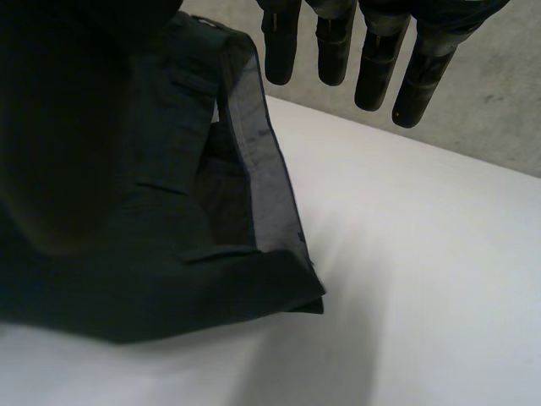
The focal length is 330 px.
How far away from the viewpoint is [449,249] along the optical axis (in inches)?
13.58

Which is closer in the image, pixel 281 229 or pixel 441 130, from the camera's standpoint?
pixel 281 229

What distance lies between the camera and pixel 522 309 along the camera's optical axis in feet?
0.951

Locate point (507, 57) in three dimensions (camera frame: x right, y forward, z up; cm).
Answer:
(39.7, 54.5, 23.5)

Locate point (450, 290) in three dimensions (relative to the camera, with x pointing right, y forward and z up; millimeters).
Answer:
(161, 291, -79)

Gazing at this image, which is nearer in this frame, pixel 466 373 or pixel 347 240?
pixel 466 373

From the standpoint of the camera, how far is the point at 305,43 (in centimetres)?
66.7

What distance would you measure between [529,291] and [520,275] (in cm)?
2.3

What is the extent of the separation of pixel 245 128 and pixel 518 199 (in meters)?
0.433

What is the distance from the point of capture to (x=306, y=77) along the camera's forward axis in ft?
2.280

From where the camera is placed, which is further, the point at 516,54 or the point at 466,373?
the point at 516,54

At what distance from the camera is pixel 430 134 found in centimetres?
64.1

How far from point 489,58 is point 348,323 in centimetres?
55.1

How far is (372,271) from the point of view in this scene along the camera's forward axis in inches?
11.42

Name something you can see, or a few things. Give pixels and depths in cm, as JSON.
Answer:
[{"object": "waistband", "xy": [263, 169], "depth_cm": 34.4}]

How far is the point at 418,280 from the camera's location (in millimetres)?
293

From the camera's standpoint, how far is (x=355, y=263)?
29.5cm

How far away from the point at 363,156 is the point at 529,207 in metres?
0.248
